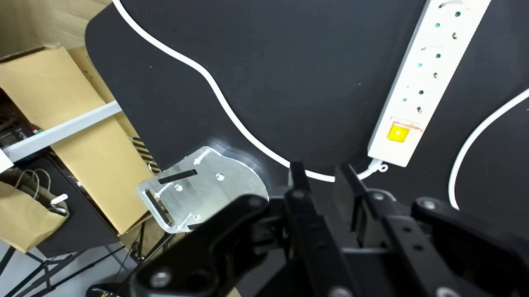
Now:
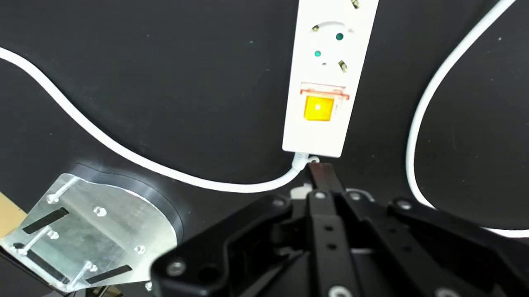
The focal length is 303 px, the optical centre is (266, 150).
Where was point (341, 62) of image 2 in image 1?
[418, 108]
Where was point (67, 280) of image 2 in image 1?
[172, 224]
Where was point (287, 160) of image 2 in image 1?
[365, 163]
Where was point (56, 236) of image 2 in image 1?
[180, 189]
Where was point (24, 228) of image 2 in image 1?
[159, 179]
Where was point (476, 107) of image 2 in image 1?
[506, 150]
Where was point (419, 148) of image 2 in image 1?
[460, 171]
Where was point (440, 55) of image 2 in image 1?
[485, 113]
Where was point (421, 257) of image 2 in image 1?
on the gripper
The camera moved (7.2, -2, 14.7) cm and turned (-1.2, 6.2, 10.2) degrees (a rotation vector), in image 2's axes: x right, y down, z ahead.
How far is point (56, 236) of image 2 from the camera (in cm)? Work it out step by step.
Match in image 1: (180, 189)
Lens distortion: small
Corrected for the turn = (180, 189) rotated by (1.2, -6.2, -10.2) degrees = (152, 202)
Parallax in x = 152 - 56 = 96 px
Pixels from centre = 152 - 266 = -114 px
Depth = (focal length · move right - pixels from centre · move ahead) / parallax = (303 · 7.2 - (-114) · 14.7) / 96 = (2181.6 - (-1675.8)) / 96 = 3857.4 / 96 = 40.2 cm
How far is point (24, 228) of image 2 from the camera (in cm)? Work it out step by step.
Match in image 1: (159, 179)
Lens distortion: small
Corrected for the turn = (159, 179) rotated by (1.2, -6.2, -10.2) degrees = (128, 196)
Parallax in x = 128 - 24 = 104 px
Pixels from centre = 128 - 266 = -138 px
Depth = (focal length · move right - pixels from centre · move ahead) / parallax = (303 · 7.2 - (-138) · 14.7) / 104 = (2181.6 - (-2028.6)) / 104 = 4210.2 / 104 = 40.5 cm
